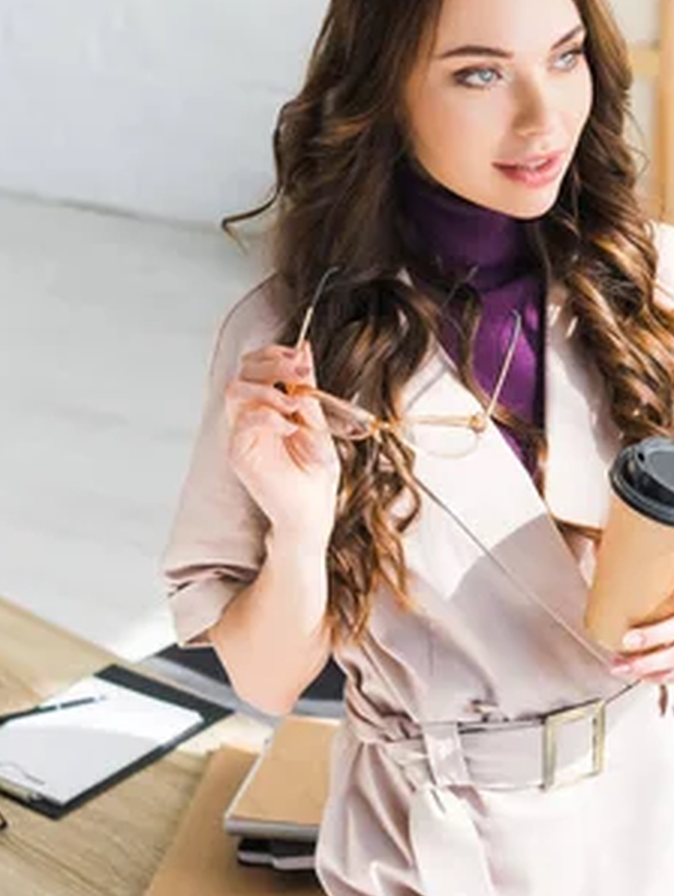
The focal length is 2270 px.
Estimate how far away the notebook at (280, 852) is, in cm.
214.3
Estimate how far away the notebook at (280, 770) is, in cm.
220.7
